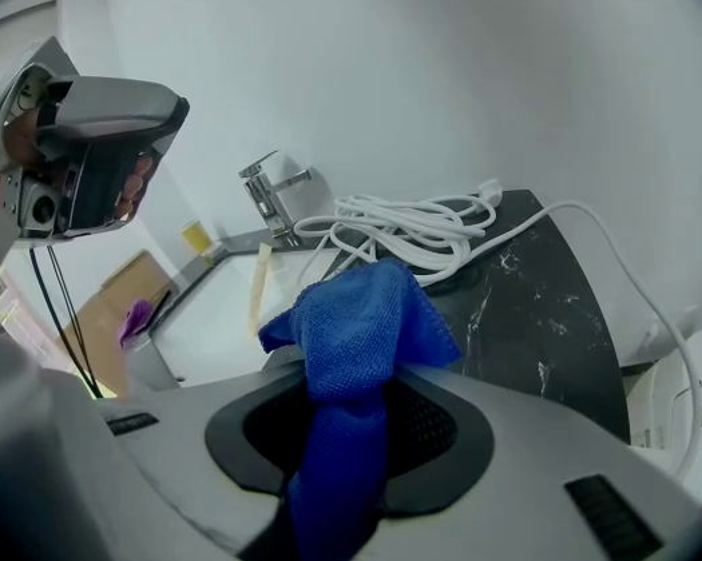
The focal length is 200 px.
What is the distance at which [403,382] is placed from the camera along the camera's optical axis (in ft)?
0.254

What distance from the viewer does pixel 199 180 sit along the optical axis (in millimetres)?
609

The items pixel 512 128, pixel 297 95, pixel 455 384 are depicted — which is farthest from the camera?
pixel 297 95

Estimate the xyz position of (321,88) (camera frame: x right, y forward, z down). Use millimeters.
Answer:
(-60, 294, -372)

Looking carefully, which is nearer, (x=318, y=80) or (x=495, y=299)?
(x=495, y=299)

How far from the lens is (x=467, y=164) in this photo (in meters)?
0.293

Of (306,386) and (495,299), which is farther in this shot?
(495,299)

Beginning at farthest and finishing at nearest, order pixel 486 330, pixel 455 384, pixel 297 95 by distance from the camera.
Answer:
pixel 297 95 → pixel 486 330 → pixel 455 384

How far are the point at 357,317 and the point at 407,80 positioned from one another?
1.277ft

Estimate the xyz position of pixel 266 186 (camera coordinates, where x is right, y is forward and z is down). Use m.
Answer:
(-0.204, 0.434, -0.223)

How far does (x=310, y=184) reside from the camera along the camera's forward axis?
0.445 metres

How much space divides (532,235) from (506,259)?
0.062 metres

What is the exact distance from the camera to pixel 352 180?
1.312 ft

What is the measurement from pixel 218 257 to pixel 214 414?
2.272 feet

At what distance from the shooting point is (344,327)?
3.52 inches

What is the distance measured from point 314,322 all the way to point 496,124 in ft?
1.299

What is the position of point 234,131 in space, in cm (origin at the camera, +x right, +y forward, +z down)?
(-32.7, 42.9, -40.5)

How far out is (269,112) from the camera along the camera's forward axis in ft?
1.193

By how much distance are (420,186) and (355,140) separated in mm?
158

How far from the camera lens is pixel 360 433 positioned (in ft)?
0.257

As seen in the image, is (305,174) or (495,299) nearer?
(495,299)

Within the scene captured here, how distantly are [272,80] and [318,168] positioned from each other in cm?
23.9

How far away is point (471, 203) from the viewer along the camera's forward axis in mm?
282
